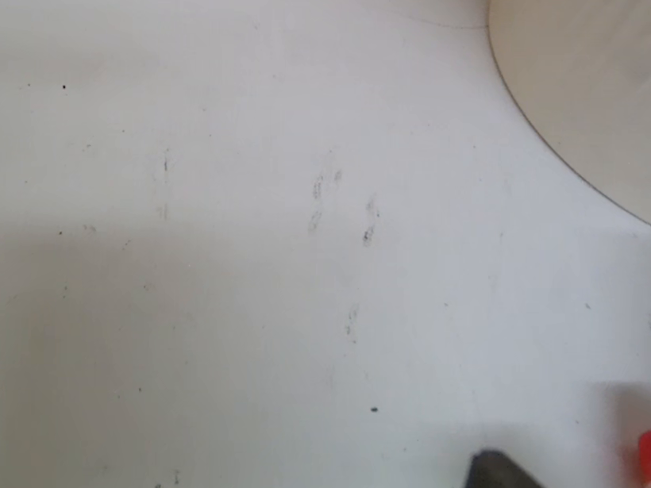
Weighing the surface at (475,142) against the surface at (393,290) for camera distance, the nearer is the surface at (393,290).
Between the surface at (613,165) and the surface at (502,413), the one lying at greater depth is the surface at (613,165).
The z-distance from the camera to the surface at (35,152) is 8.5 in.
The depth of the surface at (121,419) is 7.4 in.
